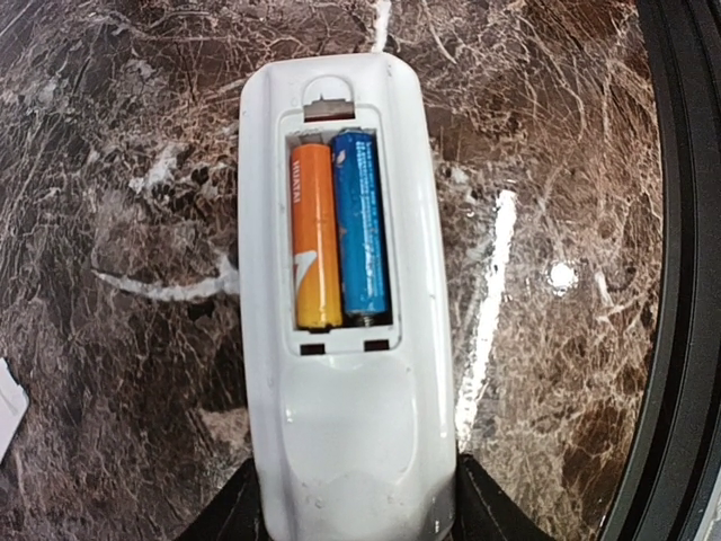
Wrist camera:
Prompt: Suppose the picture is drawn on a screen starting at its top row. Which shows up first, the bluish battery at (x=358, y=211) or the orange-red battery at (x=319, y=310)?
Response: the bluish battery

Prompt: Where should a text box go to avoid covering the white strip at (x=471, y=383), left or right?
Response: left

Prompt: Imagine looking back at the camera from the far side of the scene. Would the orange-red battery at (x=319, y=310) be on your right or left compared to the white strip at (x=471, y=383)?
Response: right

